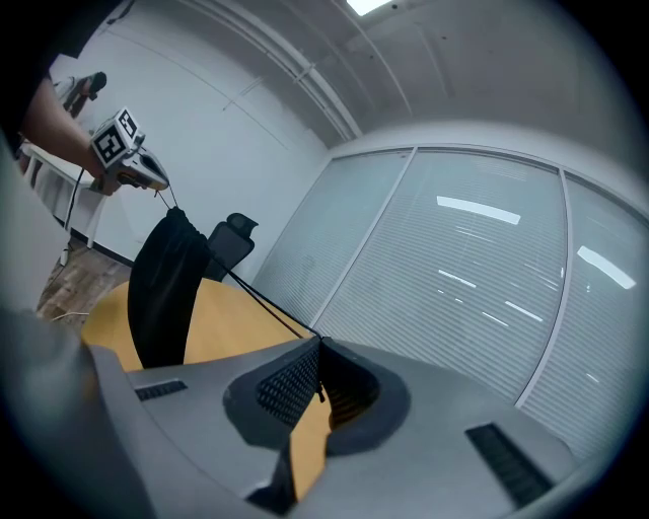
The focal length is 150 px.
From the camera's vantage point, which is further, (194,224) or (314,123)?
(314,123)

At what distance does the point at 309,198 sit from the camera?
1.65 m

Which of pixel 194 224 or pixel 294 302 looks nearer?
pixel 294 302

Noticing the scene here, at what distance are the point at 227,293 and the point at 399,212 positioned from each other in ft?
3.63

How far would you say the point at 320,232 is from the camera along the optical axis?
127.5 cm

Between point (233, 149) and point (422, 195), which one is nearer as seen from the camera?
point (422, 195)

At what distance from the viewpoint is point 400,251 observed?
78.5cm

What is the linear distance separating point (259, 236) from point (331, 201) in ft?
2.97

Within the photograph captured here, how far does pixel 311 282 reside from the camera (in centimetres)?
111.3

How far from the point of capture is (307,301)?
1058mm

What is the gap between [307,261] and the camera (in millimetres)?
1237

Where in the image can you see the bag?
(162,284)

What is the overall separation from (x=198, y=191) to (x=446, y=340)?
7.060 ft

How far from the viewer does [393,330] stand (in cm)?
64.6

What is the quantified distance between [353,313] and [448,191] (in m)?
0.91

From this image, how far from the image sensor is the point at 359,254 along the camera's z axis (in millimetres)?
946

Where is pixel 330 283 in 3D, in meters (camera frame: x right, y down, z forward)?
(0.031, 0.149, 1.001)

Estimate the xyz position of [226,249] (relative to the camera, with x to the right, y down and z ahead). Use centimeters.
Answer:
(-85.9, -9.5, 119.6)
